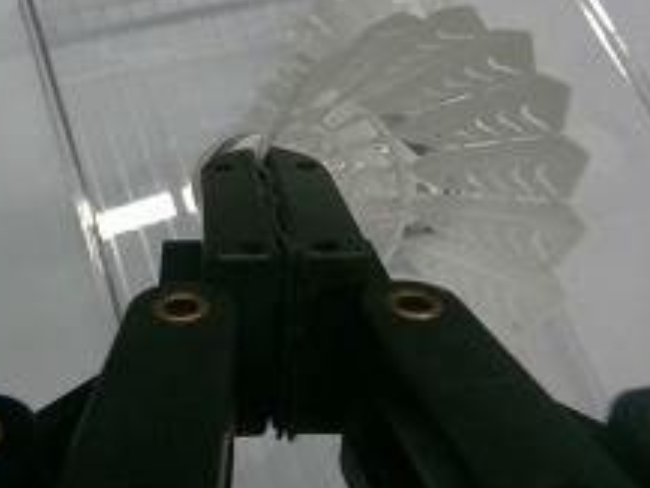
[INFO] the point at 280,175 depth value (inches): 4.7
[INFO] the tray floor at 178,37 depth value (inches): 9.9
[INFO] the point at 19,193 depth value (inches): 8.3
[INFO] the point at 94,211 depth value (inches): 8.5
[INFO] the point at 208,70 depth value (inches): 9.8
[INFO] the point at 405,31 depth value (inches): 6.0
